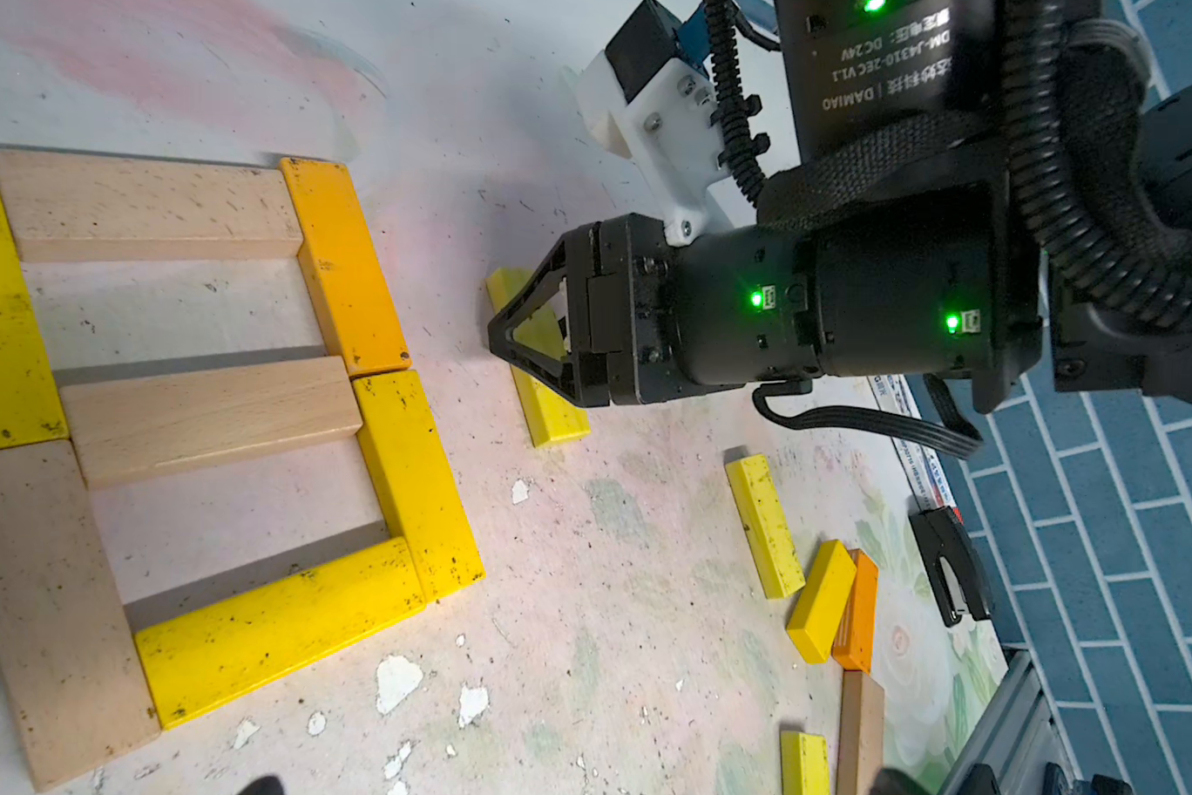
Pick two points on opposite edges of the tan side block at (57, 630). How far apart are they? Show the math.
Real span ≈ 8.8 cm
Edge pixels: (1, 450), (99, 765)
Apparent span = √((99 - 1)² + (765 - 450)²) = 330 px
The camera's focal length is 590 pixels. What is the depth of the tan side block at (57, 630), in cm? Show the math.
Depth = focal length · real span / apparent span = 590 · 8.8 / 330 = 15.7 cm
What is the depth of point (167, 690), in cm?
17.7
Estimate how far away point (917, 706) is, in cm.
48.0
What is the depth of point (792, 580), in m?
0.393
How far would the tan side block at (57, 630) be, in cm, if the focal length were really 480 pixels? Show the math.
Depth = focal length · real span / apparent span = 480 · 8.8 / 330 = 12.8 cm
